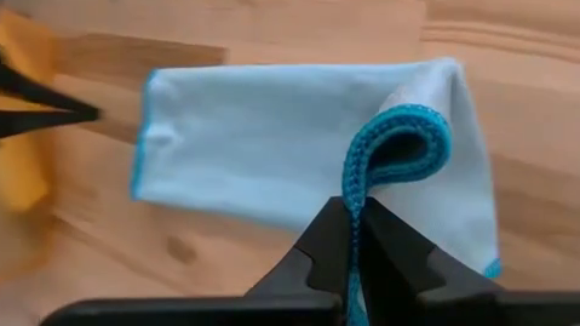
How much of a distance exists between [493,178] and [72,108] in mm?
298

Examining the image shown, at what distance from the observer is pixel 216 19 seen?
0.294m

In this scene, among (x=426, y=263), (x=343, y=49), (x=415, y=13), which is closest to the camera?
(x=426, y=263)

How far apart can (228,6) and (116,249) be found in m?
0.221

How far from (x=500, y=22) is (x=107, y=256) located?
0.347 m

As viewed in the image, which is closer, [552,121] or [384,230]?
[384,230]

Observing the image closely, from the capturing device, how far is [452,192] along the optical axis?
0.633 feet

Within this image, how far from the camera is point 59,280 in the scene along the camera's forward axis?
38.9 centimetres

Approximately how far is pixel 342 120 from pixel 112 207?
228mm

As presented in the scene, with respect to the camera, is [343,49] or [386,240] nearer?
[386,240]

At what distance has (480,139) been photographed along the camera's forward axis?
19.2cm

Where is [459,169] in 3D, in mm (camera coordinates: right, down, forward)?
(85, 3, 192)

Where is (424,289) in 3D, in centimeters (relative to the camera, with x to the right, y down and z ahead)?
(2.0, 1.9, 5.9)

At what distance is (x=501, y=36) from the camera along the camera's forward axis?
19.1cm

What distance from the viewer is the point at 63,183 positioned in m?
0.391

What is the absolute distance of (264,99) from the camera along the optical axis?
259 mm

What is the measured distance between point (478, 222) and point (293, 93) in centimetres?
13.0

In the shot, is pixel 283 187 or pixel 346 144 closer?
pixel 346 144

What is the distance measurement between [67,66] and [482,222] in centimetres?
39.6

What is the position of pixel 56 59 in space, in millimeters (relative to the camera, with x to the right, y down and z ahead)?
(-235, -104, 407)

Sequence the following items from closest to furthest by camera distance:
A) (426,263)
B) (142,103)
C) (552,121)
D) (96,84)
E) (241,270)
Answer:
1. (426,263)
2. (552,121)
3. (241,270)
4. (142,103)
5. (96,84)

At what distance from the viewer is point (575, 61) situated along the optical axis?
0.571 ft

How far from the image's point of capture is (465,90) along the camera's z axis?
0.636ft
